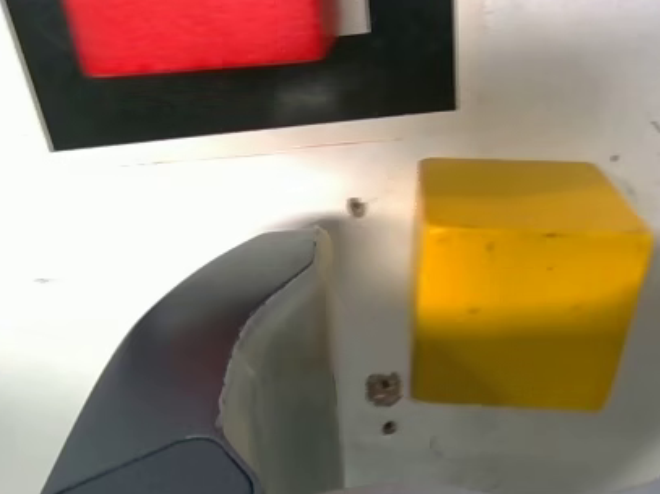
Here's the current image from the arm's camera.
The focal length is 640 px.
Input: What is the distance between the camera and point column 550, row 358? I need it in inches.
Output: 4.8 in
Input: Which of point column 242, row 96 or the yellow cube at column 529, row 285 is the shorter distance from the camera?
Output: The yellow cube at column 529, row 285
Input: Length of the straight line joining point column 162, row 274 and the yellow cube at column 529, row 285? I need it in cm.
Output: 9.6 cm
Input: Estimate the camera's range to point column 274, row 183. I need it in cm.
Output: 15.4 cm
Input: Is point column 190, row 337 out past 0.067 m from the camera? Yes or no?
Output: Yes
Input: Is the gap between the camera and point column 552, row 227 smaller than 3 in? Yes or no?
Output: No
